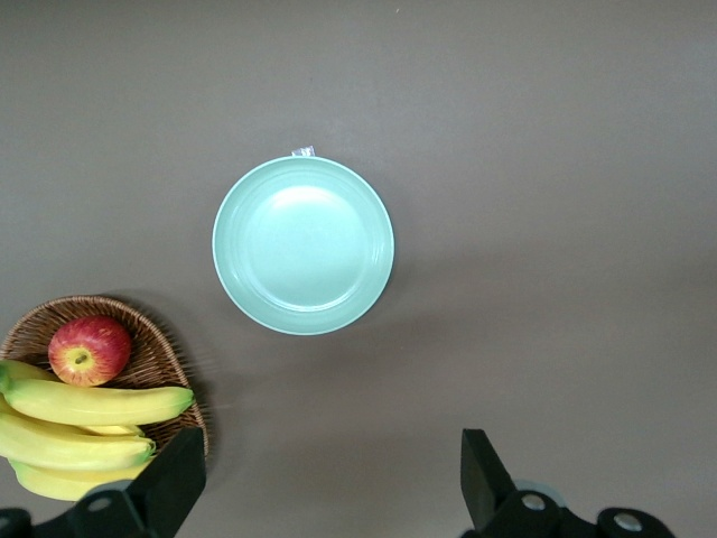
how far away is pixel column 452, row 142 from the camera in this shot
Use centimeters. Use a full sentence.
Pixel column 452, row 142 appears at a camera distance of 48.0 cm.
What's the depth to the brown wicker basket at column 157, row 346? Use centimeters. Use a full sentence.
The z-distance from the camera to the brown wicker basket at column 157, row 346 is 49.6 cm.
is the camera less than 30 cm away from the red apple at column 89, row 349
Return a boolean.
false
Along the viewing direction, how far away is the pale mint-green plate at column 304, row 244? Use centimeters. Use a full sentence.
The camera is separated from the pale mint-green plate at column 304, row 244 by 49.2 cm.
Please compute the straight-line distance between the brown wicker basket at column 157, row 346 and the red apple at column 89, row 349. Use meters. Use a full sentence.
The estimated distance from the red apple at column 89, row 349 to the brown wicker basket at column 157, row 346 is 0.070 m.
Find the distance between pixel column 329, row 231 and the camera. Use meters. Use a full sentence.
Pixel column 329, row 231 appears at a camera distance of 0.490 m.
